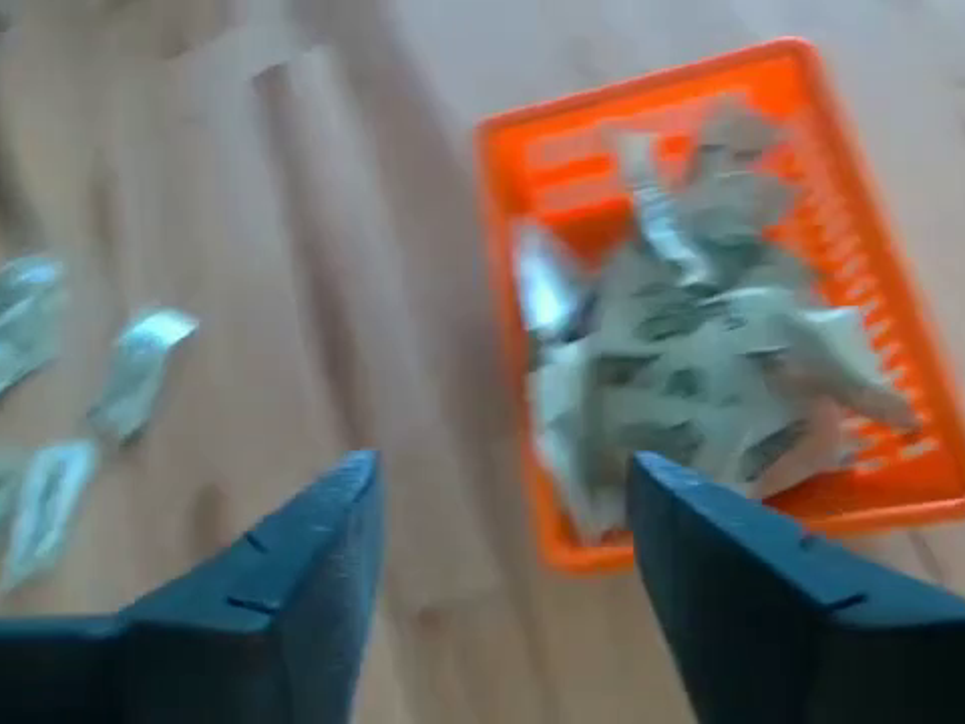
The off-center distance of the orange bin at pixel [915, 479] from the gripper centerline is 11.6cm right.
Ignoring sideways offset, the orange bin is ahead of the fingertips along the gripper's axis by 5.9cm.
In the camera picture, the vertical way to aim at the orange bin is down.
